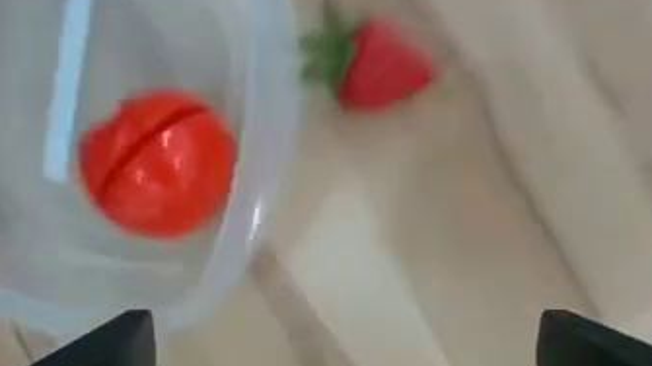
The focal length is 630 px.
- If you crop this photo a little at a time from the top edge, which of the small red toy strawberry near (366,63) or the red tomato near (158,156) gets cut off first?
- the small red toy strawberry
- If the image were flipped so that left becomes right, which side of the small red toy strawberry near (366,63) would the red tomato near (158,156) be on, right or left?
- right
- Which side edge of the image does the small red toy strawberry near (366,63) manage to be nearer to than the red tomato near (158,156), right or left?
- right
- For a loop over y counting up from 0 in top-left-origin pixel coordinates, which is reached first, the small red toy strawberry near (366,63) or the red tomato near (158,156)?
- the small red toy strawberry
